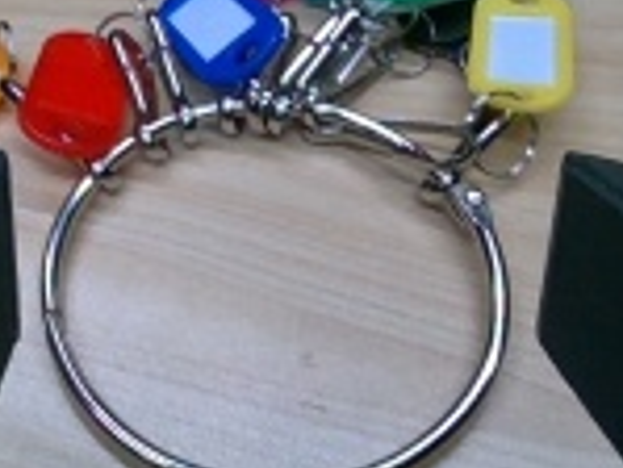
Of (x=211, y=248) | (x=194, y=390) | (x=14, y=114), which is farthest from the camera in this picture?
(x=14, y=114)

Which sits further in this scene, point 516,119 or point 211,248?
point 516,119

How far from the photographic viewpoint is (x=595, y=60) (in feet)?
0.725

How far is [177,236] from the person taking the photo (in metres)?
0.180

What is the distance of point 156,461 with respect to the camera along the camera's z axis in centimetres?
14.7

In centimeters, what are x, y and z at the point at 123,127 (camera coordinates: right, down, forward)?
(-4.0, -2.3, 19.0)

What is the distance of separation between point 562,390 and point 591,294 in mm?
71

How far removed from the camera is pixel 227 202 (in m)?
0.187

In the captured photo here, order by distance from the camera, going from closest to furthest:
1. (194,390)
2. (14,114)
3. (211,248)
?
1. (194,390)
2. (211,248)
3. (14,114)

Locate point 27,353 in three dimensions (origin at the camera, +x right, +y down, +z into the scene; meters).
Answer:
(-0.051, 0.022, 0.161)

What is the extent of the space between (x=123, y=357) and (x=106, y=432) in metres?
0.016

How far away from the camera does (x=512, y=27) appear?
20.7 centimetres

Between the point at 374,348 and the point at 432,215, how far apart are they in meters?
0.035

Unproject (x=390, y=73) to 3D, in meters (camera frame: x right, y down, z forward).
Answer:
(0.018, -0.038, 0.214)

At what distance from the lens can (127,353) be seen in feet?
0.533

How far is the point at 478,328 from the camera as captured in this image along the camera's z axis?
171 mm

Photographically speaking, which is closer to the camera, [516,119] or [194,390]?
[194,390]

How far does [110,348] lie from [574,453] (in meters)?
0.080

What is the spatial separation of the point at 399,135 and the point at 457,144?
0.014 metres

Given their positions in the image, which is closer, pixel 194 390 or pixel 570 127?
pixel 194 390

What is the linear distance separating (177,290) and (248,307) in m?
0.014

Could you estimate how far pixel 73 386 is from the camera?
0.506ft

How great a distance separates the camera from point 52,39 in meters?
0.201
